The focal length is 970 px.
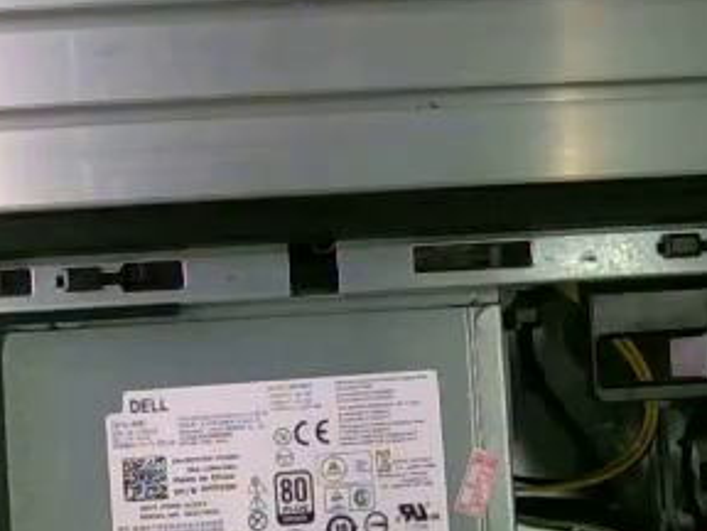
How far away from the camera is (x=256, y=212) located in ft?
0.710

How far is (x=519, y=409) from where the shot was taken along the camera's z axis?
384mm

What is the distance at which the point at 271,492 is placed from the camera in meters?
0.220

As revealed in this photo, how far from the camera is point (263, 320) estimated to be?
0.733 feet

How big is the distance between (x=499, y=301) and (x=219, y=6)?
0.219 metres

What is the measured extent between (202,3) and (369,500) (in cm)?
24.5

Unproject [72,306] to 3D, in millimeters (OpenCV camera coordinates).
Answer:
(-62, 9, 210)

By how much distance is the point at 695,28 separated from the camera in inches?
16.60

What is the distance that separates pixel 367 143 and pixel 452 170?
36 millimetres

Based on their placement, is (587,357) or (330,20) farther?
(330,20)

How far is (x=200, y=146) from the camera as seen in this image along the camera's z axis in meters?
0.390

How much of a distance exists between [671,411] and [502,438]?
18.1 centimetres

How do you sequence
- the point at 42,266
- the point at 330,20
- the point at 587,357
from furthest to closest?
the point at 330,20, the point at 587,357, the point at 42,266

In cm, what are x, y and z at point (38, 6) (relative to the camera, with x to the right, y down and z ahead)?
(-12.7, -10.4, 38.8)

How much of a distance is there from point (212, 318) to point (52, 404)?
0.042 meters

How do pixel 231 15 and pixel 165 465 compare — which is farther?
pixel 231 15

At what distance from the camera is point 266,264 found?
21.6 centimetres

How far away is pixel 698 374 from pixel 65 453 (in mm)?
151

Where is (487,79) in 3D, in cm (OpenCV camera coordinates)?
(5.3, -7.4, 40.8)

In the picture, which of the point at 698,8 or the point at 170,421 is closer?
the point at 170,421

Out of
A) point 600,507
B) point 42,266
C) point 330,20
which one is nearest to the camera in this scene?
point 42,266

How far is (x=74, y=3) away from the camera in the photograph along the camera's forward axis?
390 mm

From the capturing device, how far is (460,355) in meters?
0.229
